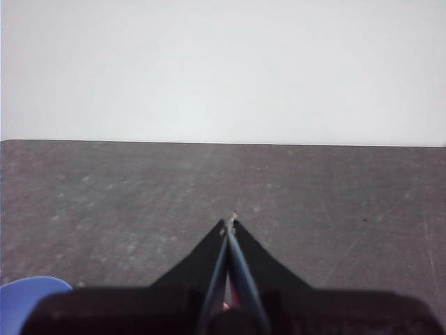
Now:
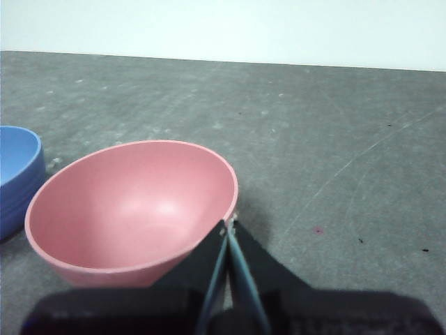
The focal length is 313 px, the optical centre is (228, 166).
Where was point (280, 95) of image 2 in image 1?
[269, 185]
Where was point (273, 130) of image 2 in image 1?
[266, 232]
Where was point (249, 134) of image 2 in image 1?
hidden
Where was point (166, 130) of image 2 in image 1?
[173, 239]
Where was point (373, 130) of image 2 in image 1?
[351, 226]
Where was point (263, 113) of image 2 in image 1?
[255, 210]
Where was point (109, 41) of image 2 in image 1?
[108, 129]
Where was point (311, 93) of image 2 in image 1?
[296, 181]
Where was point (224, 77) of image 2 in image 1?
[217, 165]
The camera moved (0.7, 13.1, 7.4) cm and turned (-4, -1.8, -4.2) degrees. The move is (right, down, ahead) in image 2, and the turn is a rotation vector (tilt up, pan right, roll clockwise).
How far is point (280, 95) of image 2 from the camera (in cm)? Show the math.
Match in image 1: (269, 185)
Lens distortion: small
Corrected for the turn = (269, 185) rotated by (4, 1.8, 4.2) degrees = (278, 166)
Disparity in y = 166 - 95 = 71 px
Pixels from centre = 166 - 166 = 0 px
Depth = (focal length * move down - pixels from centre * move ahead) / disparity = (313 * 13.1 - 0 * 7.4) / 71 = (4100.3 - 0) / 71 = 4100.3 / 71 = 57.8 cm
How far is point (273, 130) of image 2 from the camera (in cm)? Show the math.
Match in image 1: (266, 232)
Lens distortion: small
Corrected for the turn = (266, 232) rotated by (4, 1.8, 4.2) degrees = (271, 213)
Disparity in y = 213 - 130 = 83 px
Pixels from centre = 213 - 166 = 47 px
Depth = (focal length * move down - pixels from centre * move ahead) / disparity = (313 * 13.1 - 47 * 7.4) / 83 = (4100.3 - 347.8) / 83 = 3752.5 / 83 = 45.2 cm
